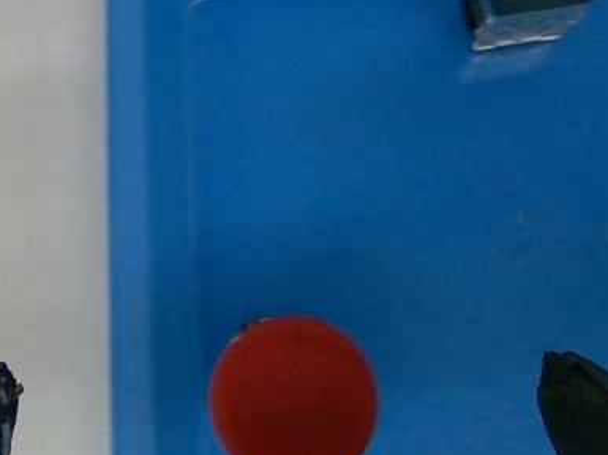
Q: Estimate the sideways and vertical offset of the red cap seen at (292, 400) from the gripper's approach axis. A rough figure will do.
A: It's 0.01 m to the right and 0.03 m down.
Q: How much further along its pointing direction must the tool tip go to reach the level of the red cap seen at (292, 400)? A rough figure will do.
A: It's 0.03 m.
